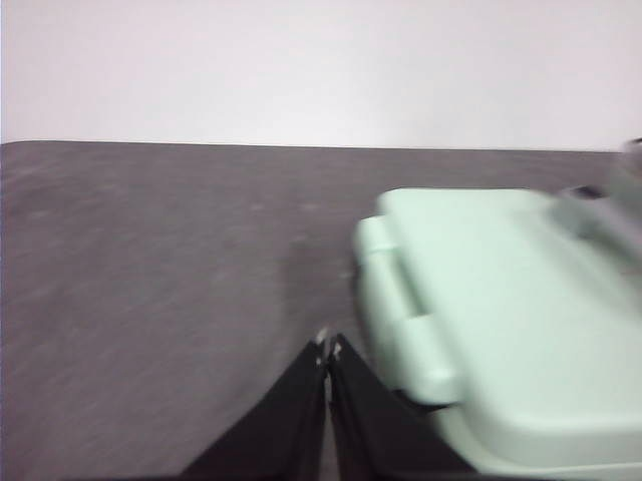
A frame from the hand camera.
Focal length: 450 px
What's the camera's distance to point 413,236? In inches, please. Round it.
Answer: 14 inches
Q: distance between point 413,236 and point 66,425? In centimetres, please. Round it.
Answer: 27 centimetres
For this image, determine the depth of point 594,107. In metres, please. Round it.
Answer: 0.76 metres
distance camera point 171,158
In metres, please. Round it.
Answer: 0.65 metres
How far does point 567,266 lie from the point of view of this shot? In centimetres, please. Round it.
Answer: 33 centimetres
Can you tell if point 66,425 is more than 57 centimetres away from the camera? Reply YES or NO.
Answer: NO
